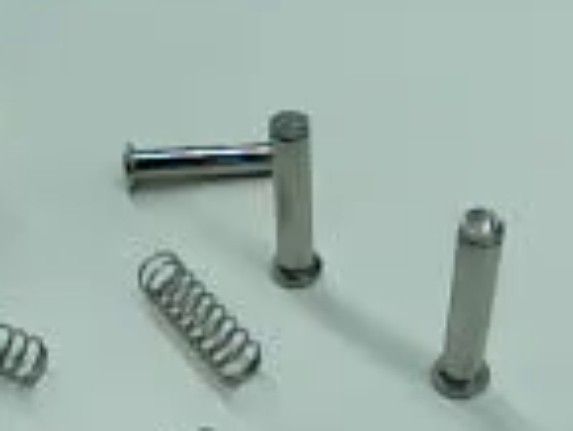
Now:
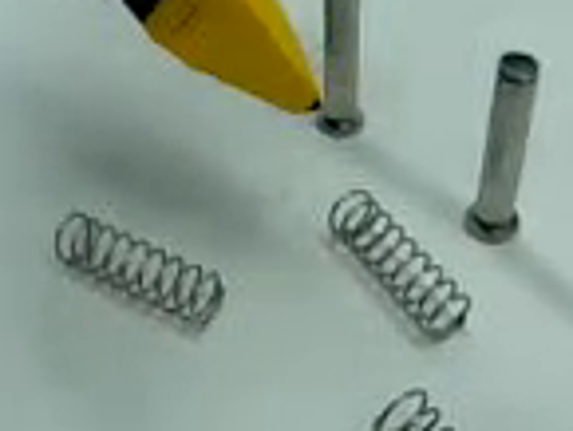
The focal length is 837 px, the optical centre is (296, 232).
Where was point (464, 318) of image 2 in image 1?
[259, 362]
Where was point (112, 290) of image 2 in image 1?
out of view
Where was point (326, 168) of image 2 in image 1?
[144, 231]
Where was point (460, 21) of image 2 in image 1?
[289, 75]
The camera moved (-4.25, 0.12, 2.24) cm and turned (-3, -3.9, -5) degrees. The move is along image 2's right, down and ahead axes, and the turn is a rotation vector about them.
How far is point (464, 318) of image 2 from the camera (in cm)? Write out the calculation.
In image 1: (259, 362)
Lens distortion: small
Without the rotation = (259, 362) rotated by (3, 3.9, 5) degrees = (307, 316)
Disparity in x = 307 - 464 = -157 px
Pixels from centre = 307 - 296 = 11 px
Depth = (focal length * move right - pixels from centre * move ahead) / disparity = (837 * (-4.25) - 11 * 2.24) / (-157) = (-3557.25 - 24.64) / (-157) = -3581.89 / (-157) = 22.8 cm
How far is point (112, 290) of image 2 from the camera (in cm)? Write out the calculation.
In image 1: out of view, so can't triangulate
Depth ~ 24.1 cm
